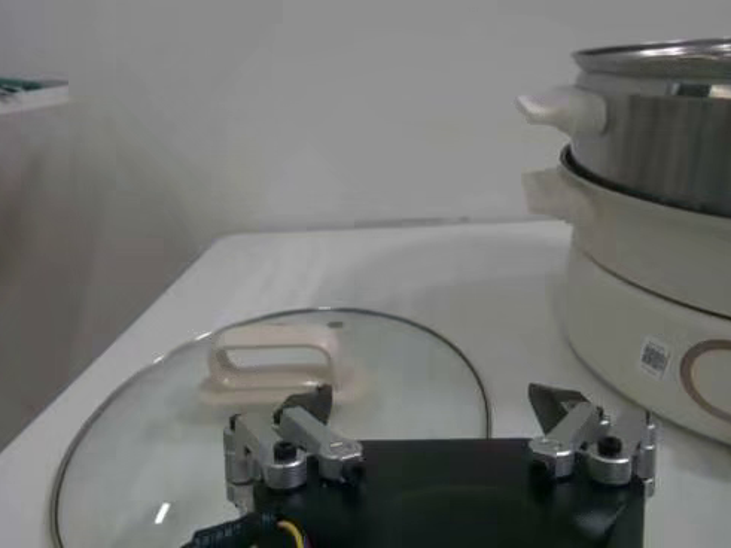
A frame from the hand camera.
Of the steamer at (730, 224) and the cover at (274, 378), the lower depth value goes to the steamer.
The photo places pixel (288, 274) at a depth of 22.3 inches.
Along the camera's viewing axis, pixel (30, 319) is 31.6 inches out.
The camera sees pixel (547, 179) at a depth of 13.7 inches.
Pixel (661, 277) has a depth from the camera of 10.6 inches.
